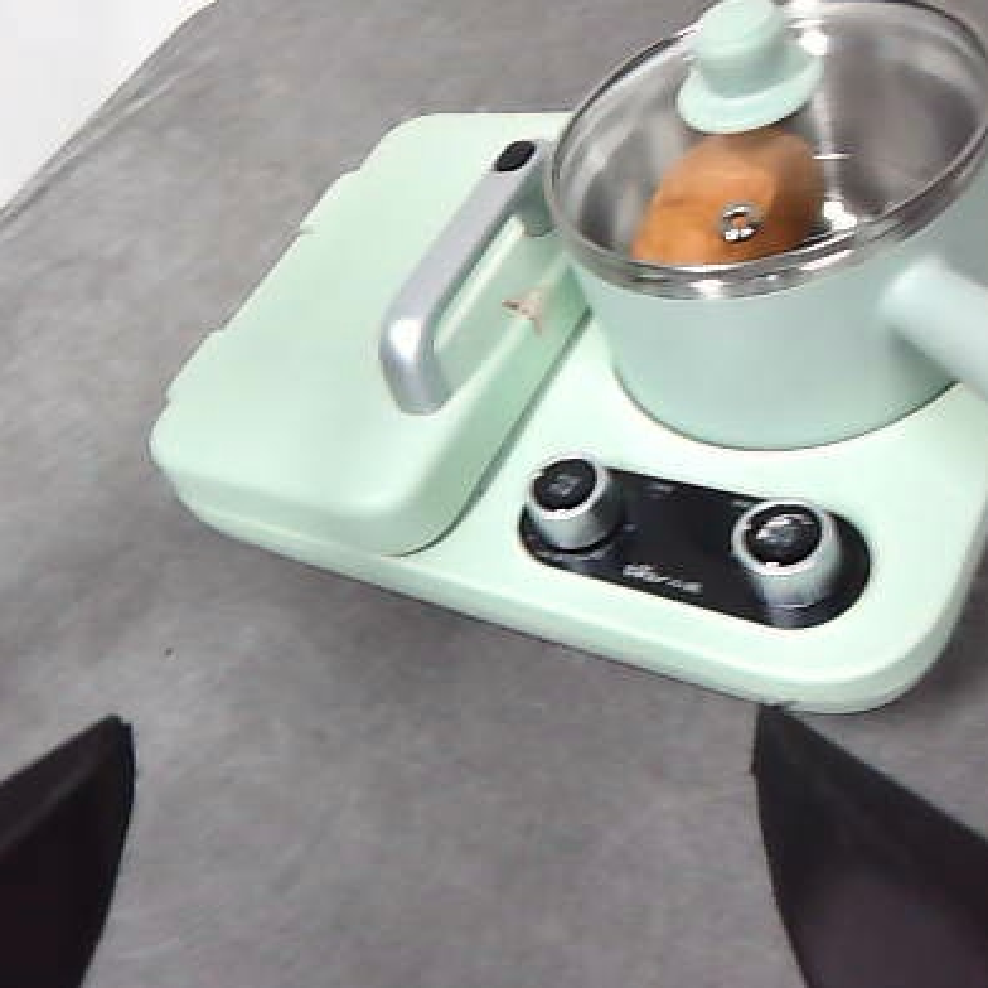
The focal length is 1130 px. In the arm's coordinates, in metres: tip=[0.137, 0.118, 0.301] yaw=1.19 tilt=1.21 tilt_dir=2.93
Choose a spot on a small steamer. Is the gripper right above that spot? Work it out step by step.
Small steamer: pixel (797, 333)
Where the gripper would land: below the picture
Offset right in the picture ≈ 0.057 m
Offset up in the picture ≈ 0.236 m
Picture right, in the arm's axes = (cos(yaw), sin(yaw)) = (cos(1.19), sin(1.19)) = (0.372, 0.928)
Picture up, in the arm's axes = (-sin(yaw), cos(yaw)) = (-0.928, 0.372)
Move = offset right * picture right + offset up * picture up = 0.057 * (0.372, 0.928) + 0.236 * (-0.928, 0.372) = (-0.198, 0.141) m
New position = tip + move = (0.137, 0.118) + (-0.198, 0.141) = (-0.061, 0.259) m
Length of the move = sqrt((-0.198)^2 + 0.141^2) = 0.243 m
Lined up (within 0.02 m)? 0.243 >= 0.02, so no
